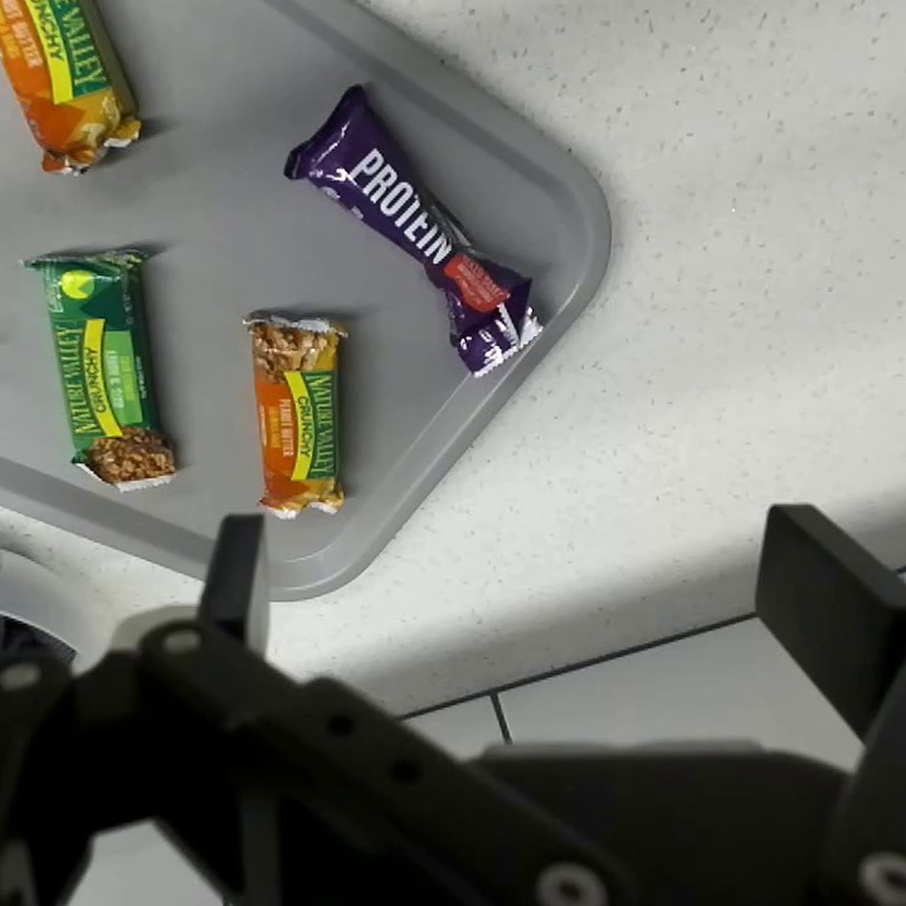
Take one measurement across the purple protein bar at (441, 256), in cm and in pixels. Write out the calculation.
True size ~ 14.0 cm
Edge pixels: (320, 127), (524, 344)
Apparent size = sqrt((524 - 320)**2 + (344 - 127)**2) = 298 px
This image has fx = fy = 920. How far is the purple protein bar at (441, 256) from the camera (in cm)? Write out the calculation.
Depth = focal length * true size / apparent size = 920 * 14.0 / 298 = 43.2 cm
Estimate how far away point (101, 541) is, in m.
0.51
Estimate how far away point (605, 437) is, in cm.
53.4
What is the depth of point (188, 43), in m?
0.38
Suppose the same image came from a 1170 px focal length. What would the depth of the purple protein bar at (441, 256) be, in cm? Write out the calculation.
Depth = focal length * true size / apparent size = 1170 * 14.0 / 298 = 55.0 cm
